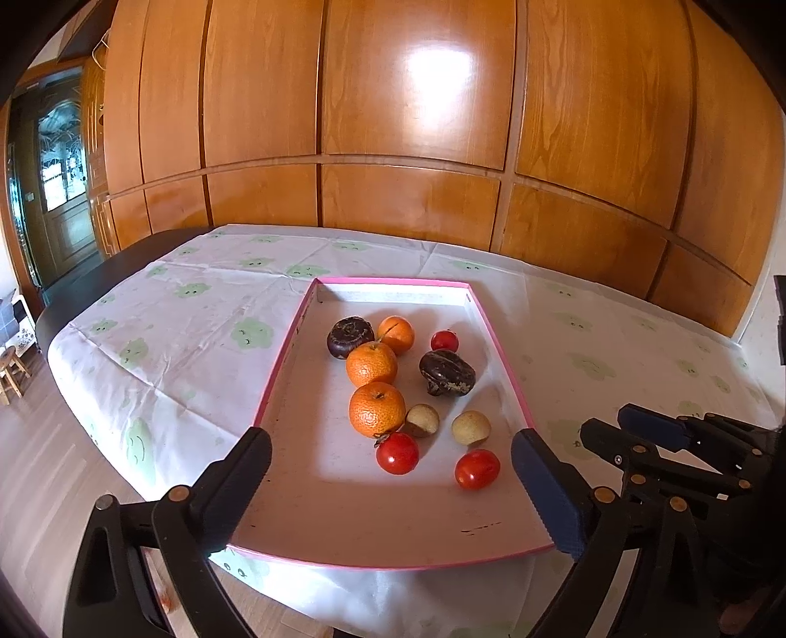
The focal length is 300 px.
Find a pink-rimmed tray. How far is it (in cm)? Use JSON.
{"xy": [323, 506], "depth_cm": 16.4}
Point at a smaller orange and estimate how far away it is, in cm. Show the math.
Pixel: (397, 333)
Endpoints: (382, 321), (412, 345)
Size in pixels = sqrt((412 - 382)^2 + (345 - 321)^2) = 38 px
True size ≈ 3.4 cm
Depth = focal length * true size / size in pixels = 300 * 3.4 / 38 = 26.8 cm
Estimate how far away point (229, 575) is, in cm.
12.9
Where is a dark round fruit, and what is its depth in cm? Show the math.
Pixel: (353, 331)
Endpoints: (328, 349), (368, 322)
Size in pixels = sqrt((368 - 328)^2 + (349 - 322)^2) = 48 px
True size ≈ 4.3 cm
Depth = focal length * true size / size in pixels = 300 * 4.3 / 48 = 26.9 cm
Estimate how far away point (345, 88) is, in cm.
43.0
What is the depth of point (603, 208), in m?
0.43
